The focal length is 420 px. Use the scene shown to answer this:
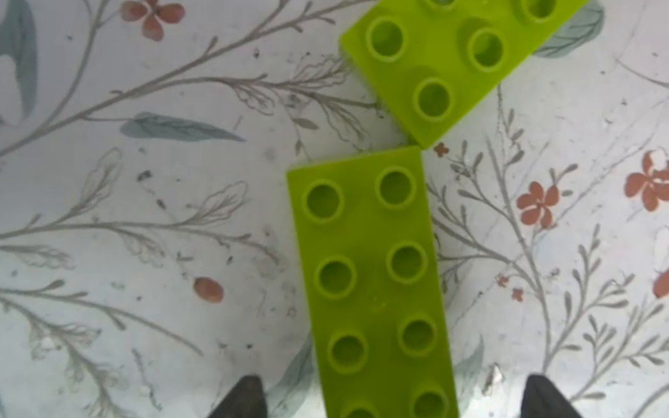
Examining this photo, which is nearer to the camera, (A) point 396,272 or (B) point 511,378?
(A) point 396,272

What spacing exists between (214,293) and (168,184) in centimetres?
2.8

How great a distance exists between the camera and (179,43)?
107mm

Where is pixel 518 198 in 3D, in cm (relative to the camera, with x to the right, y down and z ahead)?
(5.0, -0.3, 11.0)

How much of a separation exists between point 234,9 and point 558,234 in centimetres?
10.1

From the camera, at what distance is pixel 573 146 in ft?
0.351

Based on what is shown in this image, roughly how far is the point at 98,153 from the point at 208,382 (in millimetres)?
60

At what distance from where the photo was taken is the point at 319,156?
110 mm

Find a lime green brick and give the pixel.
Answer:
(373, 294)

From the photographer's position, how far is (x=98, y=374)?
4.76 inches

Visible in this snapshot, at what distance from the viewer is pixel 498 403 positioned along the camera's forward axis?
0.119 m

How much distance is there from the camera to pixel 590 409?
119 mm

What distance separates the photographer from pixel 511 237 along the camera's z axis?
0.366 ft

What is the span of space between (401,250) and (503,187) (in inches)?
1.44

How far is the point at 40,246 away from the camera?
116mm

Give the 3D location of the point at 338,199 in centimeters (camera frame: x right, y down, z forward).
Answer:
(0.1, -0.2, 9.3)

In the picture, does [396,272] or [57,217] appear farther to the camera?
[57,217]
